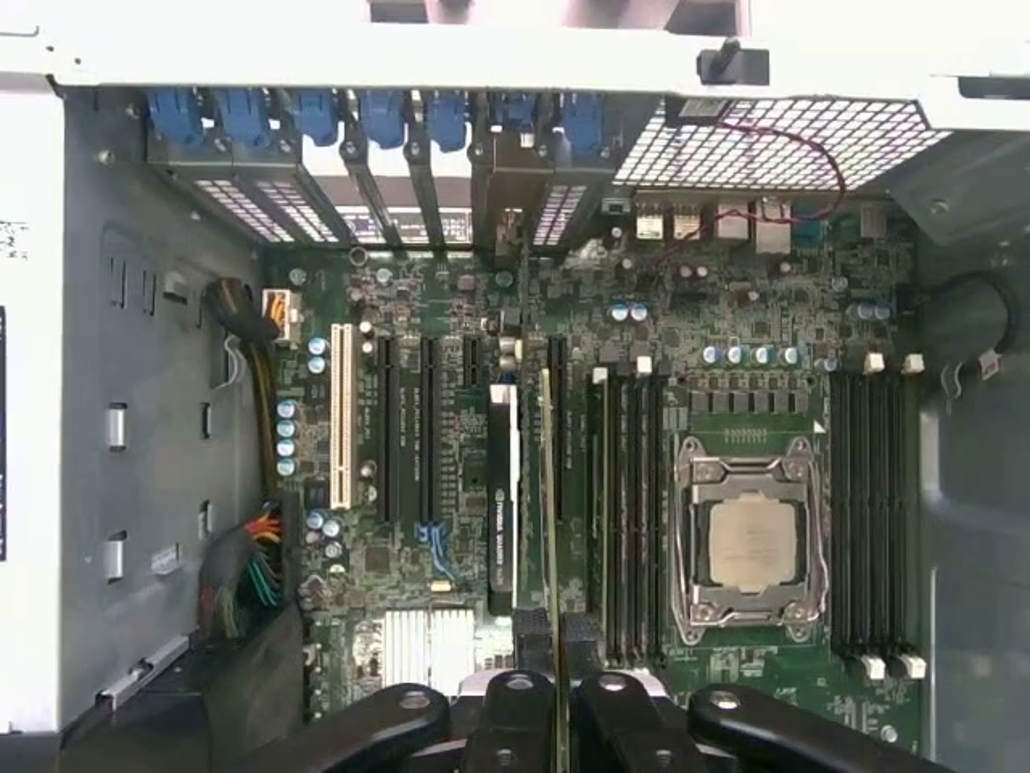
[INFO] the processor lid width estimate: 4 centimeters
